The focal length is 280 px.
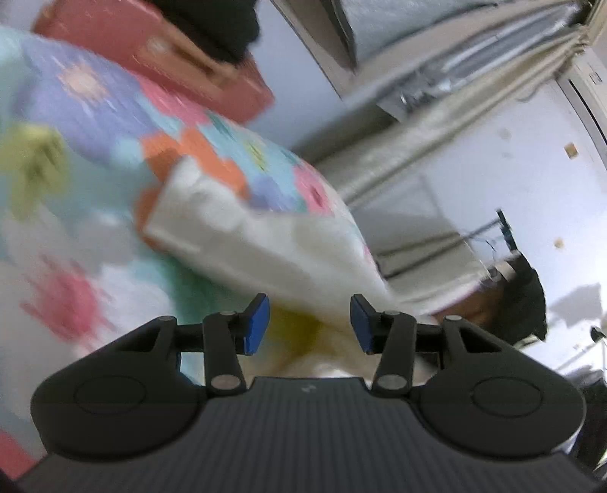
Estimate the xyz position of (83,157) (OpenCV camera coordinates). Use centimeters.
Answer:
(-15.9, -5.7, 14.9)

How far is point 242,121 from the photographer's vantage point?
1.579ft

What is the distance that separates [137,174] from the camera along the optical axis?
194 millimetres

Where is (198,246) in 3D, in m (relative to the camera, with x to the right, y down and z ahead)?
(-0.074, 0.006, 0.186)

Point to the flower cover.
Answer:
(76, 114)

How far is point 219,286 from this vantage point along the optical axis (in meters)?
0.229

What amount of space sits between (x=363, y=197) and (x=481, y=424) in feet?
4.051

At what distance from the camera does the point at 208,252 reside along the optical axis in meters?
0.185

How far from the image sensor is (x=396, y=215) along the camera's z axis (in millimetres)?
1376

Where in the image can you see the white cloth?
(235,235)

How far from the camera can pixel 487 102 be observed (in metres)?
0.906

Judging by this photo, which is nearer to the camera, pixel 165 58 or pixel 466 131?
pixel 165 58

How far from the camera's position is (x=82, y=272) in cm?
12.6

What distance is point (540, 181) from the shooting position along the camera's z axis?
1063 mm

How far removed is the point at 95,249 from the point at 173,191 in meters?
0.070

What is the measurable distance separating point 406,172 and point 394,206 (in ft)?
0.786

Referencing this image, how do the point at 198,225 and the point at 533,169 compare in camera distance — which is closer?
the point at 198,225

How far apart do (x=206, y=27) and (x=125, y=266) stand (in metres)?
0.316

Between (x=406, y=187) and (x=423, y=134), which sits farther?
(x=406, y=187)
